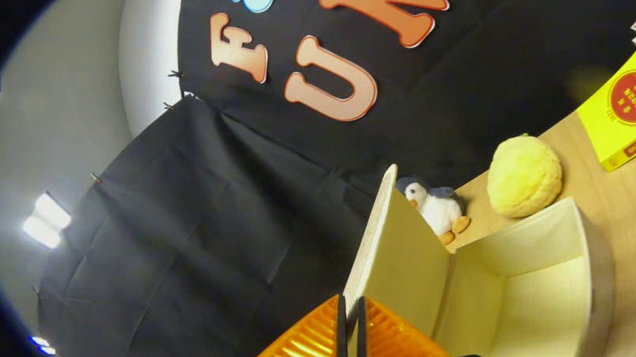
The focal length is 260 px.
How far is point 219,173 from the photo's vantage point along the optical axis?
1.051 metres

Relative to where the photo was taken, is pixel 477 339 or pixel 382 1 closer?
pixel 477 339

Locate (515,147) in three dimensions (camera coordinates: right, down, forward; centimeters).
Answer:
(36.5, -7.3, 38.2)

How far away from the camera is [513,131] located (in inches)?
21.98

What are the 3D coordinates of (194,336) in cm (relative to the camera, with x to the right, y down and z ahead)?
(-49.4, 66.3, 71.9)

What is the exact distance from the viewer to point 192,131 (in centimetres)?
111.4

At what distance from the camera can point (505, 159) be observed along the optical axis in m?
0.388

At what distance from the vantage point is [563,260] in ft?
0.728

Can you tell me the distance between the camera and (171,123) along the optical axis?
111.6 cm

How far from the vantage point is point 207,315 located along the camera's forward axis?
2.544 feet

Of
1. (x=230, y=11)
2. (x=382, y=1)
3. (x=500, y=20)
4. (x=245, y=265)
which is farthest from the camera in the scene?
(x=245, y=265)

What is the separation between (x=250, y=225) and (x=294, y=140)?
0.444m

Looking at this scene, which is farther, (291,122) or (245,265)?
(291,122)

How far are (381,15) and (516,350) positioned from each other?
0.797 m

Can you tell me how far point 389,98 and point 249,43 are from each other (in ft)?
1.715

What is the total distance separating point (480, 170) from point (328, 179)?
60.9 centimetres

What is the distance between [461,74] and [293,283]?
955mm

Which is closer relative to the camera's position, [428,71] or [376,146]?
[428,71]

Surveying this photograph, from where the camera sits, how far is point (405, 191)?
57.7cm

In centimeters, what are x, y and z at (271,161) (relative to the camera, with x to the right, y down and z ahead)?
(-20.3, -8.7, 110.8)

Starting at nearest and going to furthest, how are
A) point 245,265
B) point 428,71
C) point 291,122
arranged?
1. point 428,71
2. point 245,265
3. point 291,122

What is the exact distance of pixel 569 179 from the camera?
312 millimetres

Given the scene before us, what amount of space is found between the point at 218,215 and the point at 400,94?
0.817 metres
